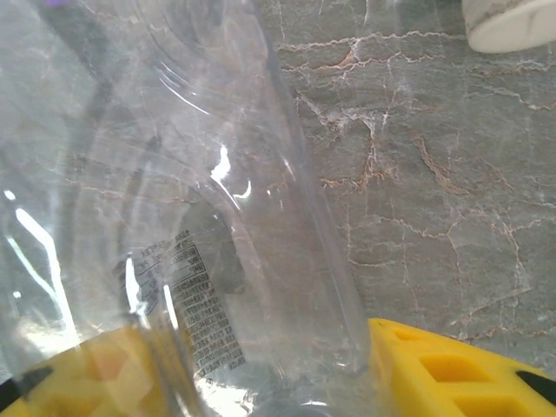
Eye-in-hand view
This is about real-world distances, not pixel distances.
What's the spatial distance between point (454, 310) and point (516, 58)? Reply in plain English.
About 0.104 metres, straight-line.

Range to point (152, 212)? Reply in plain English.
It's about 0.133 metres away.

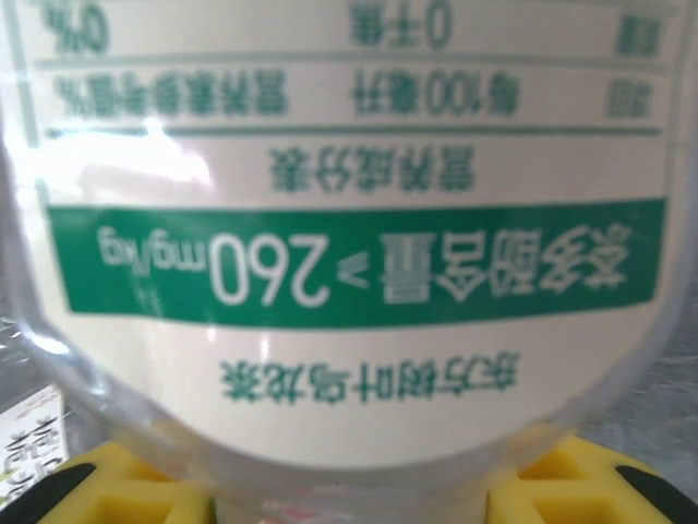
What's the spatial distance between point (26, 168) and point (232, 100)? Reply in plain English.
About 0.027 metres, straight-line.

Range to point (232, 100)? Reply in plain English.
It's about 0.044 metres away.

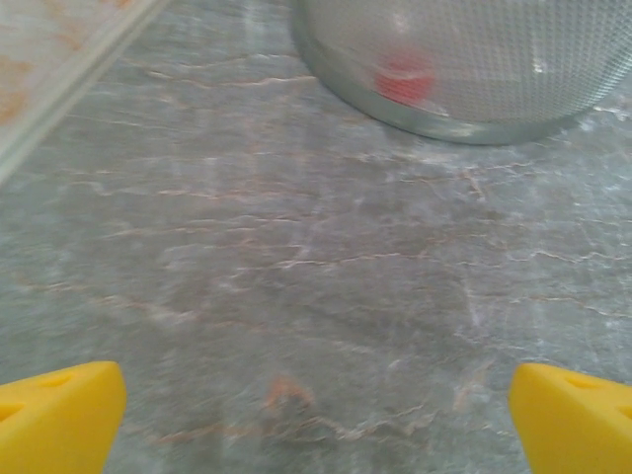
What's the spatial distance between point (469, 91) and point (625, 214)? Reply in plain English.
About 0.105 metres, straight-line.

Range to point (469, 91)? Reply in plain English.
It's about 0.180 metres away.

